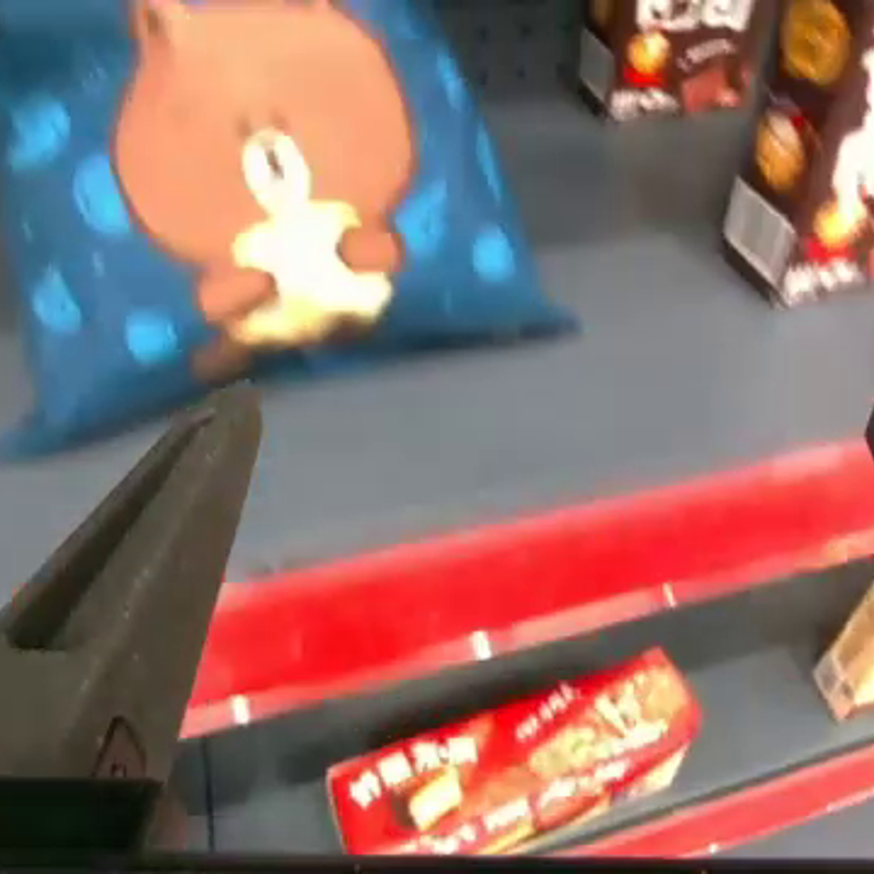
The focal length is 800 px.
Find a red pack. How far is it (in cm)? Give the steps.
Position in the image: (520, 773)
Edges: (344, 837), (697, 708)
Apparent span = √((697 − 344)² + (837 − 708)²) = 376 px
Physical span ≈ 23.4 cm
Depth = focal length × physical span / apparent span = 800 × 23.4 / 376 = 49.8 cm
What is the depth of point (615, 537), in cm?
26.6
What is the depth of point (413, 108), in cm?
23.6
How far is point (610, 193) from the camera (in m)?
0.392
